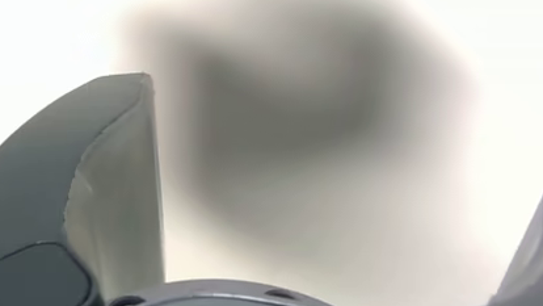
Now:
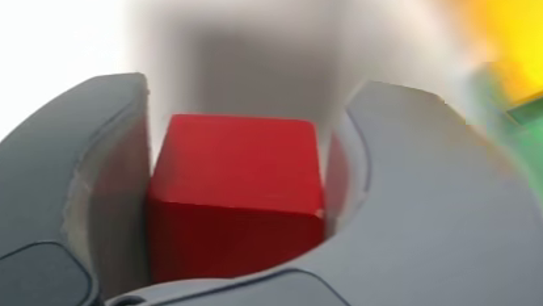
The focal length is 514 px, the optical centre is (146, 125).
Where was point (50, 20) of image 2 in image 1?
out of view
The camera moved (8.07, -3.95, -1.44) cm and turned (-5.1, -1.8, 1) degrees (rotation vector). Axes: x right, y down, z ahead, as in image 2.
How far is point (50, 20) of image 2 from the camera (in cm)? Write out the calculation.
Same point in image 1: out of view, so can't triangulate
Estimated depth ≈ 21.3 cm
